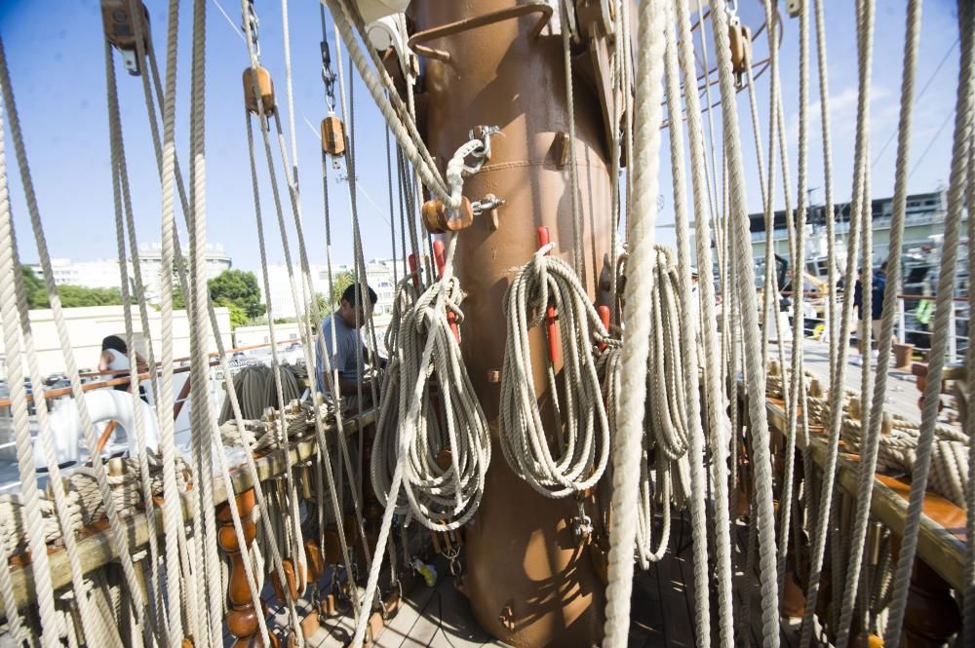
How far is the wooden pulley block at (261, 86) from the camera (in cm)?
155.4
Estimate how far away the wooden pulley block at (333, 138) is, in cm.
189.6
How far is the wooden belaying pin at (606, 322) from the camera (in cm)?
167.9
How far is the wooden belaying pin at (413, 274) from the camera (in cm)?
194.5
